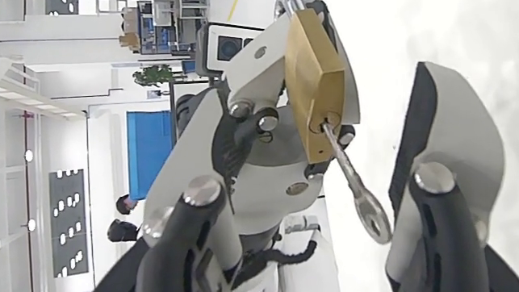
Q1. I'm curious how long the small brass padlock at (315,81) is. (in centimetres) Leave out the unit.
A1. 6.4

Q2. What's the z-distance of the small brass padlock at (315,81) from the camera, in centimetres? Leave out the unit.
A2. 14.7

